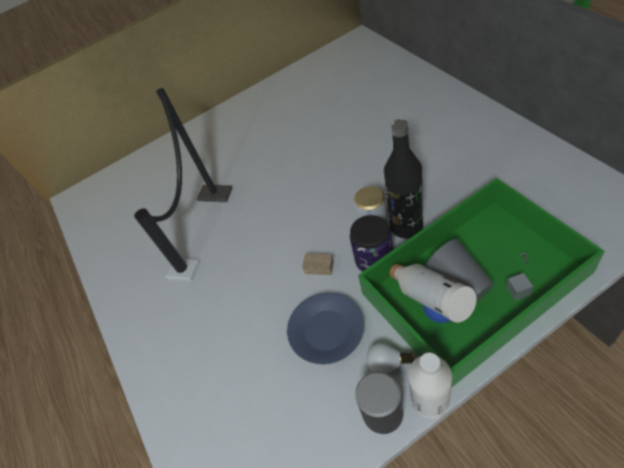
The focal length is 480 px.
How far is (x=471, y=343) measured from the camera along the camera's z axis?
35.83 inches

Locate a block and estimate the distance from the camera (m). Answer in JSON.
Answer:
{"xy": [318, 264], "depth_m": 1.055}

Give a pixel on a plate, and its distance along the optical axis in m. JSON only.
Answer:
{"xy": [325, 328], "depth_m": 0.988}

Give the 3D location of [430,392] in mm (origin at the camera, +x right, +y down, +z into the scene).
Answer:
(185, 247, 751)

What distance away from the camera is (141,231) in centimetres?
126.4

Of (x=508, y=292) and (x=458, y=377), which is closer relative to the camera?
(x=458, y=377)

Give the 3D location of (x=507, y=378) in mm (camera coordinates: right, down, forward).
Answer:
(600, 444, 1476)

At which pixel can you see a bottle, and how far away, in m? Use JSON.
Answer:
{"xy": [430, 385], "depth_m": 0.746}

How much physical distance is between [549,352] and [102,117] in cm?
150.9

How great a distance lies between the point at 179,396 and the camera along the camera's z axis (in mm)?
965

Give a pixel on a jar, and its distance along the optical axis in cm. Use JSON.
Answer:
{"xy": [370, 240], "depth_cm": 96.6}

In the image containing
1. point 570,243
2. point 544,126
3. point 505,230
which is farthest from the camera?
point 544,126

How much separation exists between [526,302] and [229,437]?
2.041ft

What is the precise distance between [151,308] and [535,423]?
111.7cm

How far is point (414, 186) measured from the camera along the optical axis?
37.70 inches

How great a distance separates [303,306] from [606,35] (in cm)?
80.0

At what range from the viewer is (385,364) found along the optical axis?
871 mm

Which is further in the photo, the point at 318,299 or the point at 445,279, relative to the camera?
the point at 318,299

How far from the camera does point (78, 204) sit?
138.0 centimetres

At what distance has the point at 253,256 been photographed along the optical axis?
44.90 inches

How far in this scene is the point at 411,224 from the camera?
1.047 m
